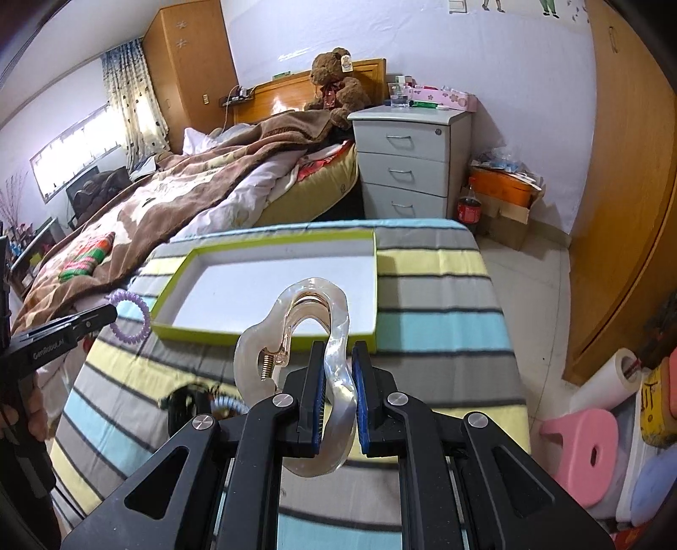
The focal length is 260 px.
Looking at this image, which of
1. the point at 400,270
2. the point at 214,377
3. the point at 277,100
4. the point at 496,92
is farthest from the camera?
the point at 277,100

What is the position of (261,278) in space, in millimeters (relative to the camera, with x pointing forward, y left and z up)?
(328, 97, 8)

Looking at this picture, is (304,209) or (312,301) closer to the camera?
(312,301)

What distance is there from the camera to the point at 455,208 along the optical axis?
1.002m

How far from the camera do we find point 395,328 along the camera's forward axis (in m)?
0.248

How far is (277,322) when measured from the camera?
0.384 ft

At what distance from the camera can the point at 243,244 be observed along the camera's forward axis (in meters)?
0.348

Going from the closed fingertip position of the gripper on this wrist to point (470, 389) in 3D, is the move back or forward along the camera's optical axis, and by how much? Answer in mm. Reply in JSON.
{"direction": "forward", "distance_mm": 58}

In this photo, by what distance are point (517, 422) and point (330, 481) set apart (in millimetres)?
158

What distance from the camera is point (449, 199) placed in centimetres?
89.9

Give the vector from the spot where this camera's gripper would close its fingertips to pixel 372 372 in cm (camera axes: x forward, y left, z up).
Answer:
(-4.0, -1.2, 0.5)

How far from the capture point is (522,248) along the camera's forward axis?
996mm

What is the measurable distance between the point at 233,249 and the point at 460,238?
1.057 ft

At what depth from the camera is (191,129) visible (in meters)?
1.570

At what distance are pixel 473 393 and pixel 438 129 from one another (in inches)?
32.70

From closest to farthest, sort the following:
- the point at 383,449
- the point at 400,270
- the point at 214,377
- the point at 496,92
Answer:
the point at 383,449, the point at 214,377, the point at 400,270, the point at 496,92

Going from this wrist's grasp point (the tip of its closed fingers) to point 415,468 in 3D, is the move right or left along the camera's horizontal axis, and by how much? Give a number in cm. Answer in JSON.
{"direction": "right", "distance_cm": 1.7}

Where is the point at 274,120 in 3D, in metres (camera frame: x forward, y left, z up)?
(1.026, 0.292, 0.772)

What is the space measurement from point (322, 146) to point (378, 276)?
0.925 meters

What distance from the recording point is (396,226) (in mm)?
369

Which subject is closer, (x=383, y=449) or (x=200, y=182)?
(x=383, y=449)

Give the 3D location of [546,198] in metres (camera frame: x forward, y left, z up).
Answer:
(0.918, -1.028, 0.424)

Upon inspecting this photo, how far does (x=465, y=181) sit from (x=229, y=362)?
1.192 meters

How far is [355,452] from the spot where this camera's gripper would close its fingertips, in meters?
0.101

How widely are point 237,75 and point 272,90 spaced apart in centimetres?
61.3

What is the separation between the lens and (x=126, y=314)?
0.327m
